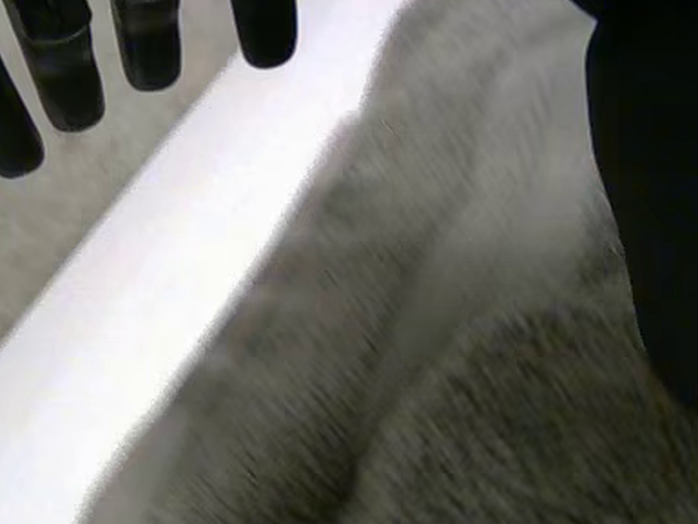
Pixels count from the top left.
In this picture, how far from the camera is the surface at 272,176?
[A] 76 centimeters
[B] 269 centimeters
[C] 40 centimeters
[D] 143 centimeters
[C]
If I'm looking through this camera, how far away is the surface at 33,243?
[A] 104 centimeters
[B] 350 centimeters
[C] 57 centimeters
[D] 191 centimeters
[C]
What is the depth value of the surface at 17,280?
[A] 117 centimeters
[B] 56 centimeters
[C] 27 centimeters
[B]
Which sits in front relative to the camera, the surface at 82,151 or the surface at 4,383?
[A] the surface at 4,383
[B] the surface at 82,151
[A]
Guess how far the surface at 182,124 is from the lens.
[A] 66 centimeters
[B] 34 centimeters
[A]
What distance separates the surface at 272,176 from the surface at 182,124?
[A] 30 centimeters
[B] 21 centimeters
[A]
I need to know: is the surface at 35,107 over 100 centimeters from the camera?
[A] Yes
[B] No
[B]
